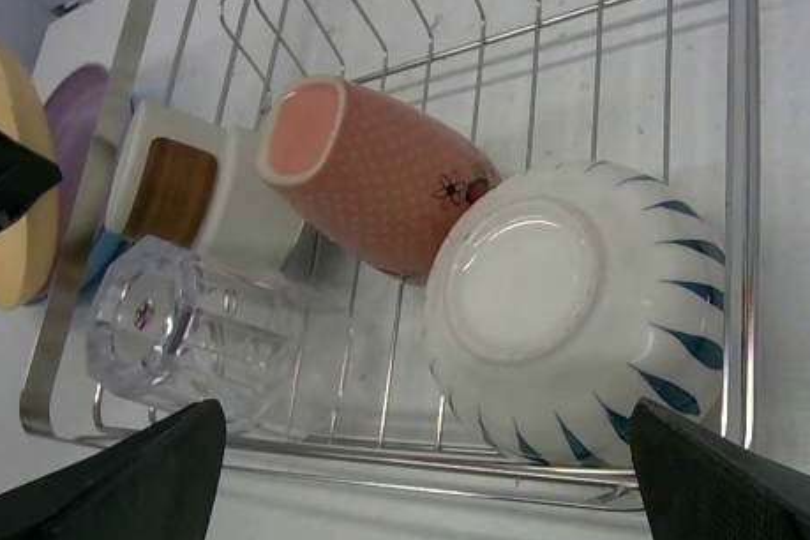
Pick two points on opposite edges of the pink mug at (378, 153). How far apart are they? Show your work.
Real size ≈ 5.7 cm
Endpoints: (324, 235), (411, 106)
Size in pixels = √((411 - 324)² + (235 - 106)²) = 156 px
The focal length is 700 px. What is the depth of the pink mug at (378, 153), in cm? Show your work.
Depth = focal length · real size / size in pixels = 700 · 5.7 / 156 = 25.6 cm
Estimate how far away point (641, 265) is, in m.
0.20
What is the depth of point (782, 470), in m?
0.10
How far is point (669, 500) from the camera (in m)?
0.12
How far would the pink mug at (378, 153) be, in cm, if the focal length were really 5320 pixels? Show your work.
Depth = focal length · real size / size in pixels = 5320 · 5.7 / 156 = 194.4 cm
